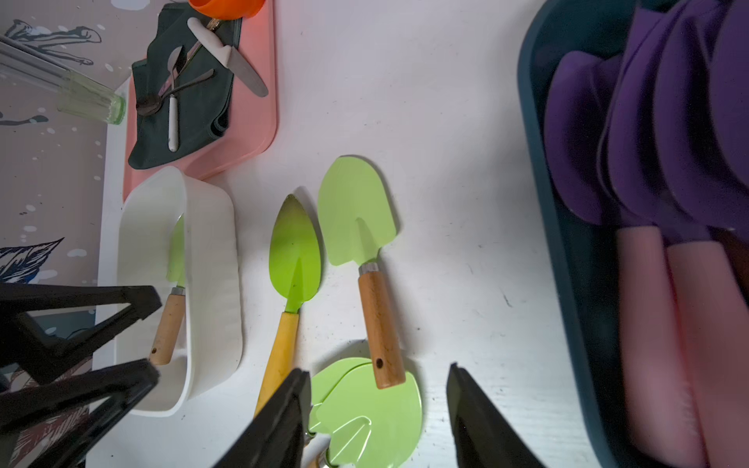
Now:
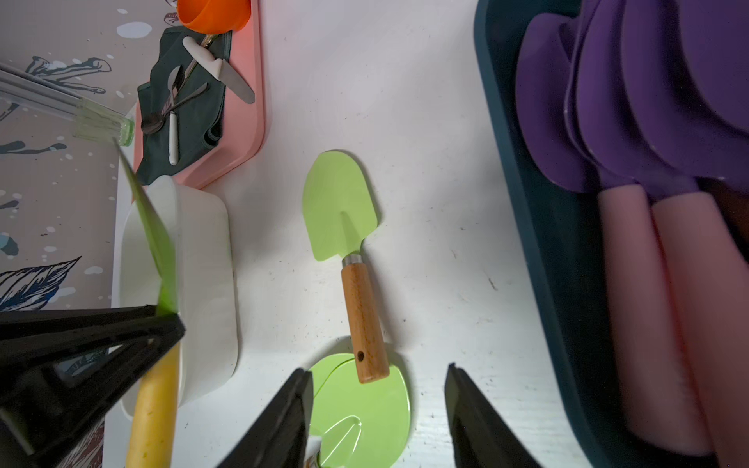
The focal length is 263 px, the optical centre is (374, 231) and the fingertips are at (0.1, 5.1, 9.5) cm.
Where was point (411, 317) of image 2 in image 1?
[426, 326]
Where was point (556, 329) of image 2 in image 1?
[582, 354]
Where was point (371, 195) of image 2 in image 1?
[390, 205]
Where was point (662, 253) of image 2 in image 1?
[674, 293]
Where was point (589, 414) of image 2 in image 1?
[605, 428]
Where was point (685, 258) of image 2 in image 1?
[695, 300]
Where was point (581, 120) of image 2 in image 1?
[610, 162]
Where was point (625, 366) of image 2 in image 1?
[635, 389]
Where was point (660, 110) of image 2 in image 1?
[684, 162]
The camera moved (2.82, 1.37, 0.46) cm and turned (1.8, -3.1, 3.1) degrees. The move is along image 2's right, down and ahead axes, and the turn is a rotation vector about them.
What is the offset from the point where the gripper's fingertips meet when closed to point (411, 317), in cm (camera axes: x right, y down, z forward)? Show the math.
Match in image 1: (426, 326)
Lens distortion: small
With the camera's turn undone = (426, 326) rotated by (-1.8, 3.1, -3.1) degrees = (447, 333)
Shift in x = 447 - 411 = 36 px
Pixels from centre = 447 - 374 = 73 px
Depth = (focal length * move right - pixels from centre * move ahead) / shift = (263 * 2.82 - 73 * 0.46) / 36 = (741.66 - 33.58) / 36 = 708.08 / 36 = 19.7 cm
Right of the camera ≈ 2.8 cm
Down from the camera ≈ 6.0 cm
From the fingertips = (right, down, depth) - fingertips = (2.8, 6.0, 19.7) - (0.1, 5.1, 9.5) = (2.7, 0.9, 10.2) cm
Between the fingers? no
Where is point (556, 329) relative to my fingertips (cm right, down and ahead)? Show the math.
Match in image 1: (582, 354)
Lens distortion: small
With the camera's turn undone = (582, 354) rotated by (-1.8, 3.1, -3.1) degrees = (617, 358)
Shift in x = 617 - 556 = 61 px
Pixels from centre = 617 - 374 = 243 px
Depth = (focal length * move right - pixels from centre * move ahead) / shift = (263 * 2.82 - 243 * 0.46) / 61 = (741.66 - 111.78) / 61 = 629.88 / 61 = 10.3 cm
Right of the camera ≈ 7.2 cm
Down from the camera ≈ 3.6 cm
From the fingertips = (right, down, depth) - fingertips = (7.2, 3.6, 10.3) - (0.1, 5.1, 9.5) = (7.1, -1.5, 0.8) cm
Between the fingers? no
